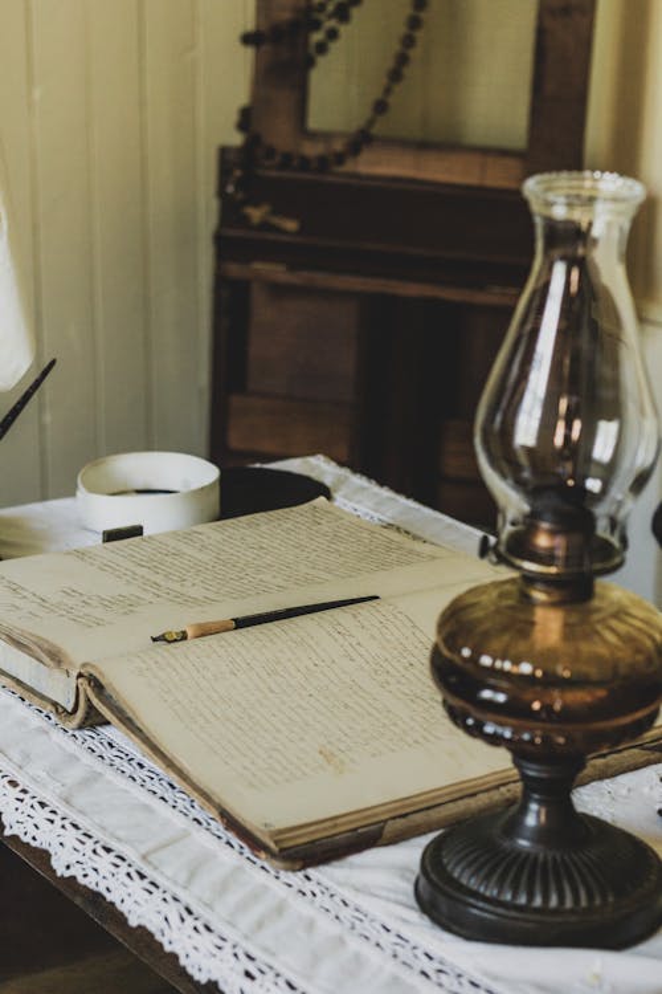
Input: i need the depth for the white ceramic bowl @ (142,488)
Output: approximately 207.2cm
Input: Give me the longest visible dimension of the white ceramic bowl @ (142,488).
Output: approximately 12.0cm
